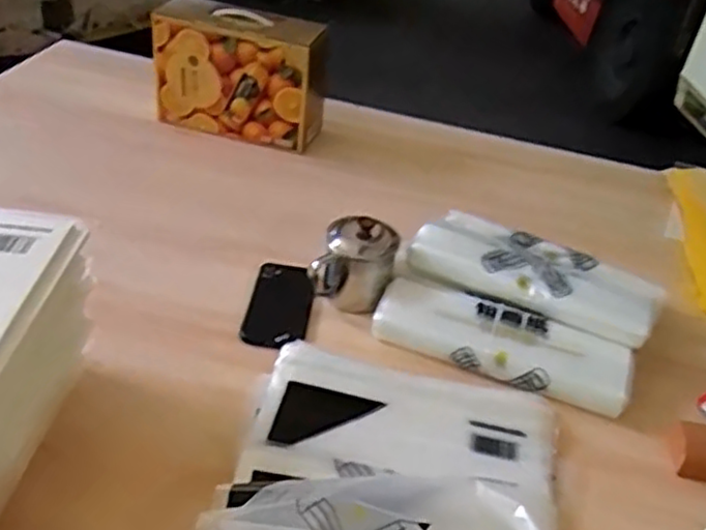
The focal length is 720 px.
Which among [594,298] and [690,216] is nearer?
[594,298]

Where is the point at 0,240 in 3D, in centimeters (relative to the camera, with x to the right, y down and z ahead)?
(-30.3, -2.1, 61.8)

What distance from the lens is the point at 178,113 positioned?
1.160 metres

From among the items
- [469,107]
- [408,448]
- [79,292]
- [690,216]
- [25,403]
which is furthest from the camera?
[469,107]

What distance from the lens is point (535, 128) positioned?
2.413 m

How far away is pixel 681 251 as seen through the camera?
3.508ft

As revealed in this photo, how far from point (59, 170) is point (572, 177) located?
2.604ft

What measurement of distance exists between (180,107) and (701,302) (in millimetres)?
824

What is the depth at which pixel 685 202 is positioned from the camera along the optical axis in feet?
3.746

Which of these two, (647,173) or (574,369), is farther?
(647,173)

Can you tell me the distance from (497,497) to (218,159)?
2.461 ft

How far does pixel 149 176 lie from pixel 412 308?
511 millimetres

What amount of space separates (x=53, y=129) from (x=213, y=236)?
0.980ft

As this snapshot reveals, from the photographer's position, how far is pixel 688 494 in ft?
2.300

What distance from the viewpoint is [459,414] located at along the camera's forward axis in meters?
0.757

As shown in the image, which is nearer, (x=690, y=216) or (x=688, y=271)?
(x=688, y=271)

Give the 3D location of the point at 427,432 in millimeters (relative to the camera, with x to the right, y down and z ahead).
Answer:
(76, 171, 736)

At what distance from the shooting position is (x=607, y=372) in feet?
2.586

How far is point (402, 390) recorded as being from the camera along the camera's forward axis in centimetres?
77.6

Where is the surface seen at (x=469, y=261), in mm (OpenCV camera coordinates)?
(140, -4, 862)

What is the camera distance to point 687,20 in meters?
2.509

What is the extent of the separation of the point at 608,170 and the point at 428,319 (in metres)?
0.517

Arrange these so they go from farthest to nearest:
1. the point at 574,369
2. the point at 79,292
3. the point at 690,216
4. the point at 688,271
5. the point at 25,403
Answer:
the point at 690,216 → the point at 688,271 → the point at 574,369 → the point at 79,292 → the point at 25,403
